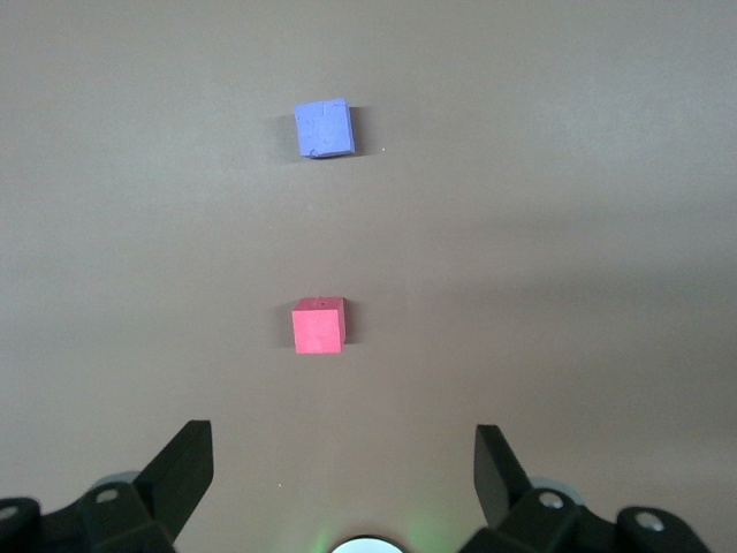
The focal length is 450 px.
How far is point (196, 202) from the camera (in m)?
0.607
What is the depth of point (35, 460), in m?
0.707
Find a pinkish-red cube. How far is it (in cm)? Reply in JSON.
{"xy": [319, 325], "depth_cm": 57.6}
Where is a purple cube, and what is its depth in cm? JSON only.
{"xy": [323, 128], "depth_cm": 52.3}
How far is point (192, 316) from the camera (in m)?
0.643
